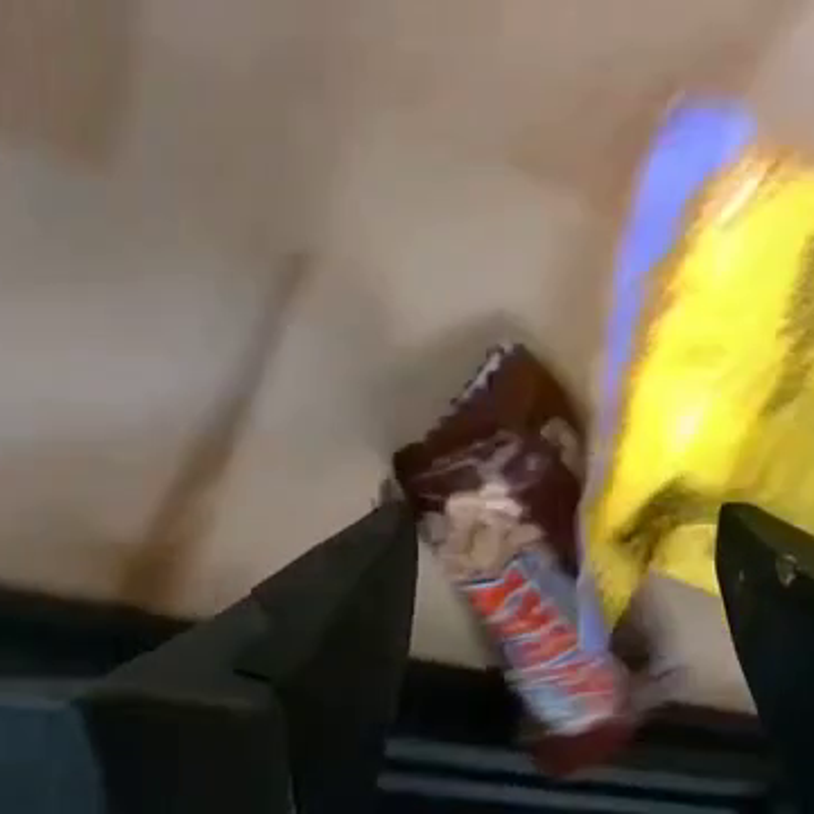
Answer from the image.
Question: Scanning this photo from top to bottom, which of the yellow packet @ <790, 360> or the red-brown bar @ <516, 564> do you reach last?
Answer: The red-brown bar

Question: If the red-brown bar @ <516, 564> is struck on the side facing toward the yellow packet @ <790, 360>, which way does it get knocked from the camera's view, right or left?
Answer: Left

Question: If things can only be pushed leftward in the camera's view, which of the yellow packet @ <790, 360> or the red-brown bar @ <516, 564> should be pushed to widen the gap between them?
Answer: The red-brown bar

